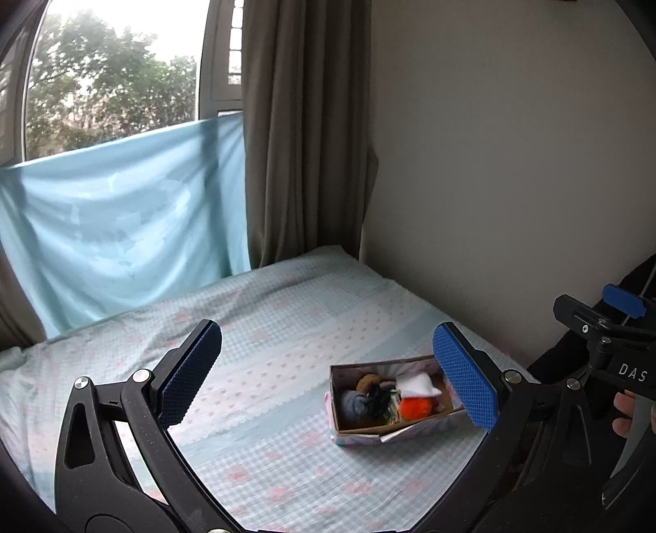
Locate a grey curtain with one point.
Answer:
[303, 131]

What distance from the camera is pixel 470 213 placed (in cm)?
79.1

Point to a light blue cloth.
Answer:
[123, 221]

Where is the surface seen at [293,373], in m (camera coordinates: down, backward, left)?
(0.324, -0.620, 0.093)

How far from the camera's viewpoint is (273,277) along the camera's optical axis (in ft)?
2.998

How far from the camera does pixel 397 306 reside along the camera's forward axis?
0.869m

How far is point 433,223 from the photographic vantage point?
3.049 feet

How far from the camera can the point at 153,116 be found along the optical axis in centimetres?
70.6

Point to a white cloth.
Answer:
[418, 385]

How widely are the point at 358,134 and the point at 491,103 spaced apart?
23.61 inches

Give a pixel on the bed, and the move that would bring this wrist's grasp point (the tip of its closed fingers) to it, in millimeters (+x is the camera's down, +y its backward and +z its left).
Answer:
(266, 328), offset (202, -624, 194)

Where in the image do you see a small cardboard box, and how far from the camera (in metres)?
[427, 431], 0.435 metres

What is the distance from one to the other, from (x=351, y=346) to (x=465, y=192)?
2.127 feet

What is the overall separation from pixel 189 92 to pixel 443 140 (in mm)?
1011

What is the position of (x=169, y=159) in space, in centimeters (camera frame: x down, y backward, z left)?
(-36.9, -80.6, 62.8)

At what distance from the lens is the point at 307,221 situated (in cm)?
114.3

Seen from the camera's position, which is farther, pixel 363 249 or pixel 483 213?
pixel 363 249

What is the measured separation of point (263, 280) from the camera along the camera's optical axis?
0.890m

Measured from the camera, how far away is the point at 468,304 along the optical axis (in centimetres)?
87.2

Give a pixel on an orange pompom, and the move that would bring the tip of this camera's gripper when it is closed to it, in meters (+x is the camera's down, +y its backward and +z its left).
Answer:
(415, 406), offset (0.293, -0.311, -0.187)

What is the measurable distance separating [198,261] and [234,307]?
1.364 ft

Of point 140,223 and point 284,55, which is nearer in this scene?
point 284,55

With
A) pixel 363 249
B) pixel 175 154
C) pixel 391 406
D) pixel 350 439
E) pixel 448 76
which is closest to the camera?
pixel 350 439
